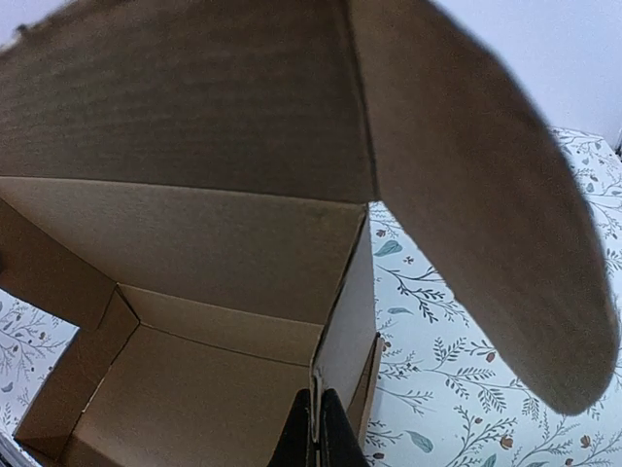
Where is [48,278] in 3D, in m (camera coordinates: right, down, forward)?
(-0.207, 0.037, 0.200)

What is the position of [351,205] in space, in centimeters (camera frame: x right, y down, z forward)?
(1.4, -0.9, 11.6)

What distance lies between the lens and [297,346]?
251mm

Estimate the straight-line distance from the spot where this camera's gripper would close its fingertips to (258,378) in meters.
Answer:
0.196

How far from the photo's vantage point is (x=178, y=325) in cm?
28.7

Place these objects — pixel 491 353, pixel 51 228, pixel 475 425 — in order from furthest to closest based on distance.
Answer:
pixel 491 353 → pixel 475 425 → pixel 51 228

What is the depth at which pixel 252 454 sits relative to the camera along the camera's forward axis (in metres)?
0.221

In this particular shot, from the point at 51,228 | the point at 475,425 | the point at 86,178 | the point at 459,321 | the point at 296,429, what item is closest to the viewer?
the point at 296,429

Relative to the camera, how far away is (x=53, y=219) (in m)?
0.177

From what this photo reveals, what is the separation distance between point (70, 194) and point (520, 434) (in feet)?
1.185

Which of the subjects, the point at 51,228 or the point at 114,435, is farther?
the point at 114,435

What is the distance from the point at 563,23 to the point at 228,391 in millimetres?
714

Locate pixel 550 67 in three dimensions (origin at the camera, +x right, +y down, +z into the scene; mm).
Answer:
(427, -295, 438)

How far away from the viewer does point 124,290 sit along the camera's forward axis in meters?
0.275

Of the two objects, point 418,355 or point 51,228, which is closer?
point 51,228

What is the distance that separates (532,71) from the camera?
45.8 centimetres

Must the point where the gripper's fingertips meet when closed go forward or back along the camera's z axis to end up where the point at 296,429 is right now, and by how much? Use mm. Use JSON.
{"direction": "back", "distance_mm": 22}

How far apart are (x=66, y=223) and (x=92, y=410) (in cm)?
20.1

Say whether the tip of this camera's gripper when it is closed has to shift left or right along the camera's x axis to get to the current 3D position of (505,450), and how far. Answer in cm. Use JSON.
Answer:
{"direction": "right", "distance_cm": 15.4}

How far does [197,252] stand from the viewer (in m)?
0.171

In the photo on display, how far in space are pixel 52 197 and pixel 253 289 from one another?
0.451 feet

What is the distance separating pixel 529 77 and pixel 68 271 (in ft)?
2.342

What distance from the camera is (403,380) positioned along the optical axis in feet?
0.837

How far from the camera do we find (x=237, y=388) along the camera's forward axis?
0.262 meters

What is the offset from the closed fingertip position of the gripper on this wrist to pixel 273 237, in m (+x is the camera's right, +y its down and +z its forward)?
(-0.018, -0.050, 0.049)

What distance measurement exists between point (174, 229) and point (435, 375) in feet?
0.774
